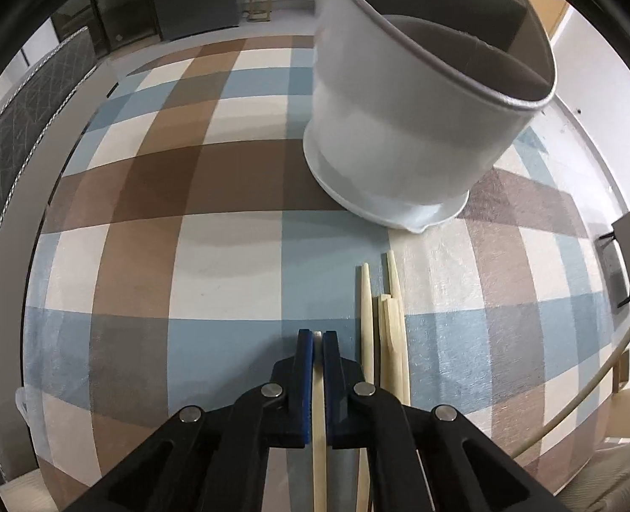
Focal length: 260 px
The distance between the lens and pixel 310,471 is 9.8 cm.
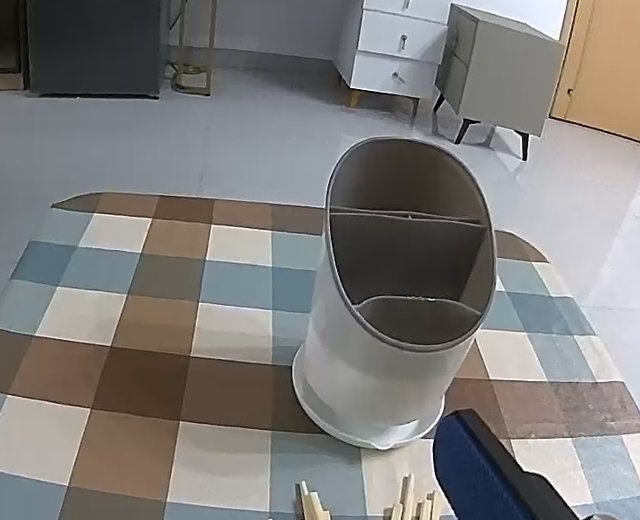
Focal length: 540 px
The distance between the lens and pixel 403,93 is 201.6 cm.
